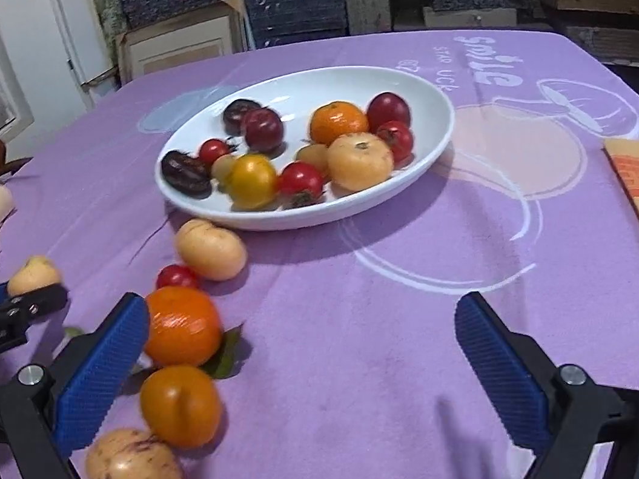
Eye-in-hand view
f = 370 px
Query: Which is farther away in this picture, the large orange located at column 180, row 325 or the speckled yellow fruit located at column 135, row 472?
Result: the large orange
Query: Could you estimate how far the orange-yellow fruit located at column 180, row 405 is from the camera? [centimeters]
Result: about 13.3 centimeters
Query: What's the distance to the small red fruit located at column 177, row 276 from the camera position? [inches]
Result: about 8.2 inches
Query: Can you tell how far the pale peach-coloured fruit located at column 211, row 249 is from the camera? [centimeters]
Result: about 20.8 centimeters
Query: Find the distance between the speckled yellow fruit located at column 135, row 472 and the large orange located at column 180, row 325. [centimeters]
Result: about 7.6 centimeters
